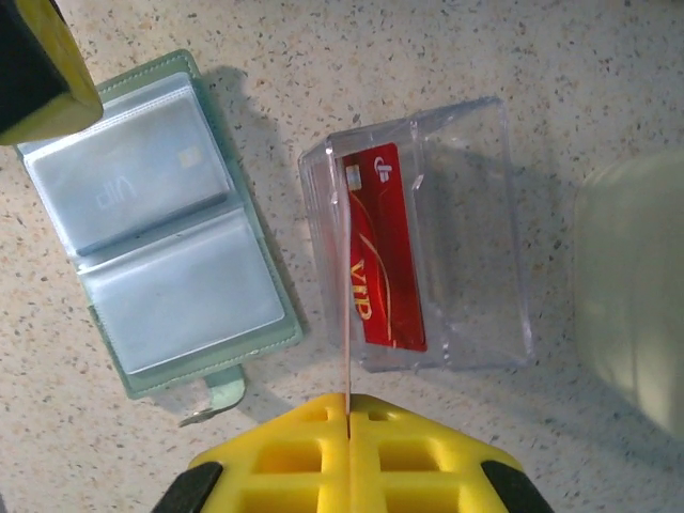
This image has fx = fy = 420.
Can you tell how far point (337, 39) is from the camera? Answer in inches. 8.2 inches
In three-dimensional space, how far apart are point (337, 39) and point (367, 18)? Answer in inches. 0.7 inches
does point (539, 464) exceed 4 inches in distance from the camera Yes
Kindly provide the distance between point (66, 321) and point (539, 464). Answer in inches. 10.9 inches
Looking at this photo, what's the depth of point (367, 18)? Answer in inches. 8.1 inches
